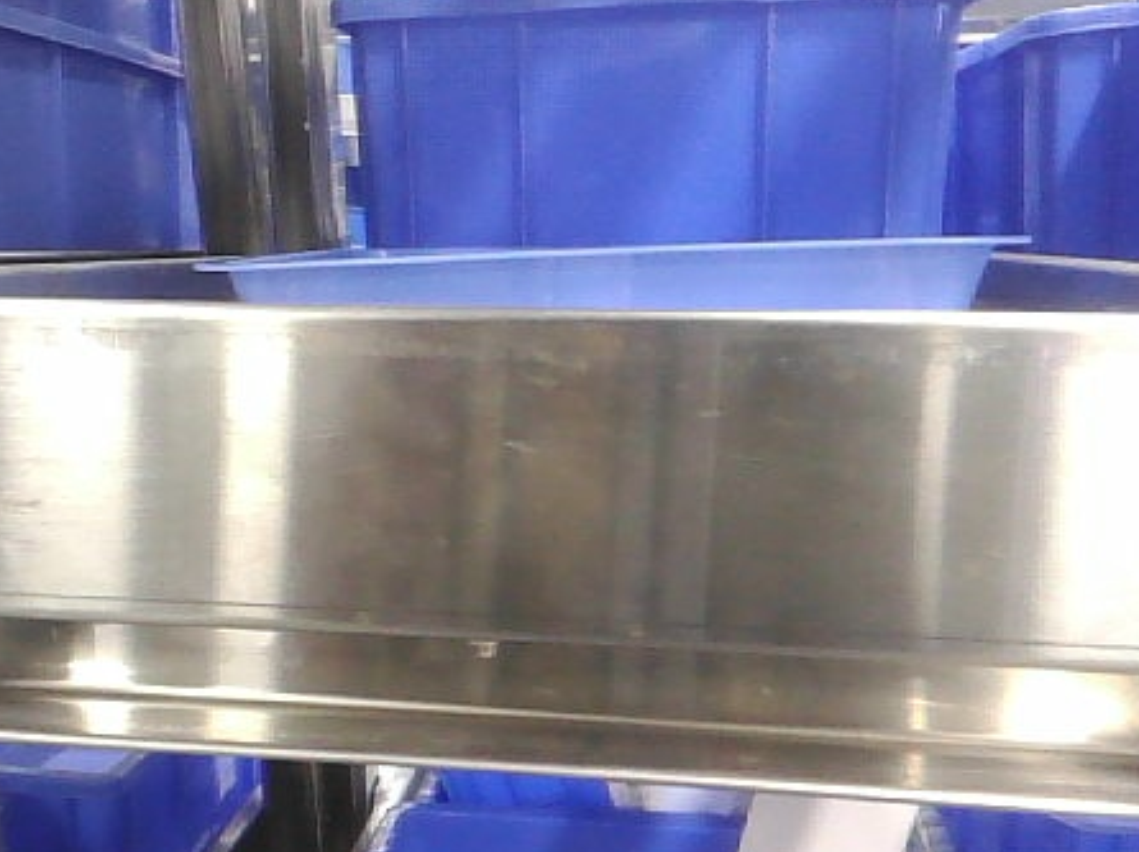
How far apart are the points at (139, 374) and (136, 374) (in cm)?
0.1
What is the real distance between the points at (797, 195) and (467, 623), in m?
0.54
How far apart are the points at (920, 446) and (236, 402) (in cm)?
13.8
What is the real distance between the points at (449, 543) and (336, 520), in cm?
2.5
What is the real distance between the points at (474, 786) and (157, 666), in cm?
64.1
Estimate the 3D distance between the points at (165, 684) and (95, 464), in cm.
6.7
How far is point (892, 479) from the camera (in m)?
0.25
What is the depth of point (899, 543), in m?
0.25
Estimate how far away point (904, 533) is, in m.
0.25
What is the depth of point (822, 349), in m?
0.24
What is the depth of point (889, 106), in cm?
69.6
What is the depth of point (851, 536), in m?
0.25
